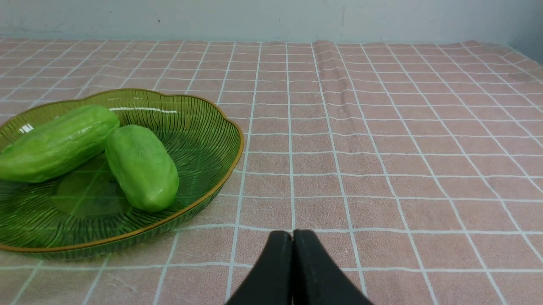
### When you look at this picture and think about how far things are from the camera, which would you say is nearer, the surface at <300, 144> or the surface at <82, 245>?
the surface at <82, 245>

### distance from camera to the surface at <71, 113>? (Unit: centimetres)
39.0 cm

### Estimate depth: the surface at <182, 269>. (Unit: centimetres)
28.5 cm

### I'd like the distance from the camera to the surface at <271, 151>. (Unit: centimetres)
42.3 cm

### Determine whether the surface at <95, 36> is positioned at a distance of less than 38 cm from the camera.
no

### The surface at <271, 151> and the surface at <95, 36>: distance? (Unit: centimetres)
49.8 cm

